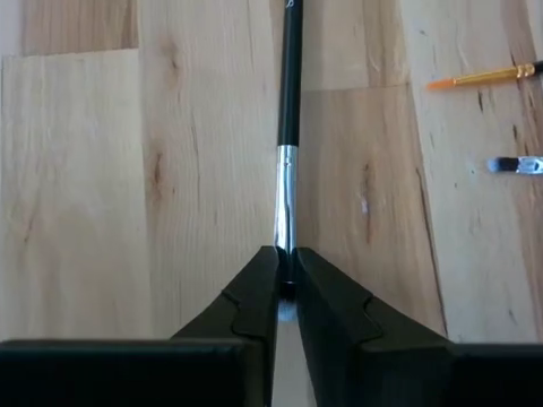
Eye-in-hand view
(1) What depth would a depth sensor at the camera report for the paintbrush at (289, 124)? Use cm. Number only.
Solution: 10.6
(2) Compute the depth of pixel (473, 267) in camera coordinates. Use cm. Number only.
Solution: 11.0
(3) Depth reading at pixel (198, 72)? Use cm. Number only.
Solution: 11.0
(4) Along the viewing direction, how far away is pixel (60, 199)? Use cm. Number only.
Solution: 10.2
(5) Estimate how far from the lens pixel (44, 173) is. Use cm. Number only.
Solution: 10.3
(6) Check: pixel (189, 372) nearer than 1.4 centimeters to camera? (Y/N)
Solution: N
(7) Would you say pixel (132, 98) lies more than 7.7 centimeters from where the camera is? (Y/N)
Solution: Y
(8) What is the depth value of pixel (215, 227)? Use cm. Number only.
Solution: 10.5
